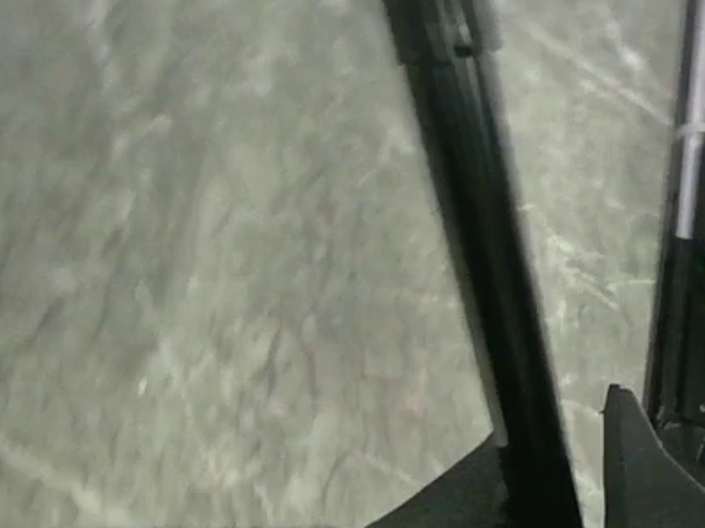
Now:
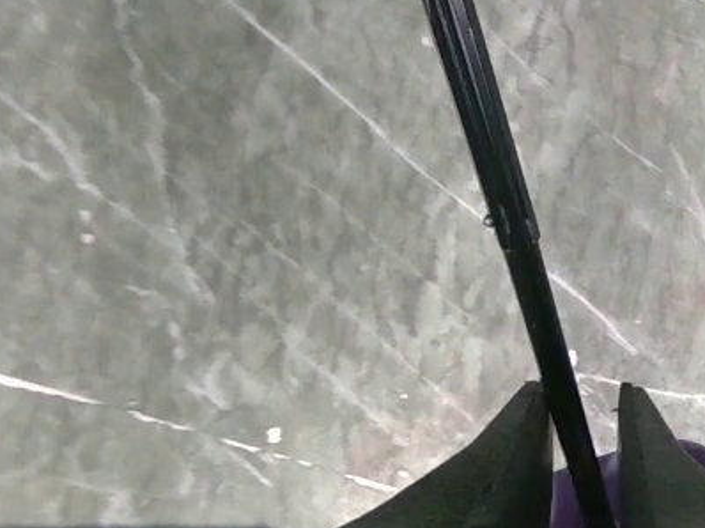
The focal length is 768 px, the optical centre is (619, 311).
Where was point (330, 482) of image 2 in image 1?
out of view
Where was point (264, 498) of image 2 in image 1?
out of view
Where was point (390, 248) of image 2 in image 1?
out of view
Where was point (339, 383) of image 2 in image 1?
out of view
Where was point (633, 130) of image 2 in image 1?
[387, 446]
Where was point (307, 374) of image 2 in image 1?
out of view
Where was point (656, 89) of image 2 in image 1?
[407, 400]
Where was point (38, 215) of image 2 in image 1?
out of view
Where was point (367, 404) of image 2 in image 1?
out of view
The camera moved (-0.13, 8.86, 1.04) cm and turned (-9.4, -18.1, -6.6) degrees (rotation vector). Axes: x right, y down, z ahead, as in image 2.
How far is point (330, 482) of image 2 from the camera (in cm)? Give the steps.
In image 1: out of view, so can't triangulate
Depth ≈ 35.6 cm
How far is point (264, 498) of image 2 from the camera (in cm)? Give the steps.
In image 1: out of view, so can't triangulate
Depth ≈ 35.0 cm
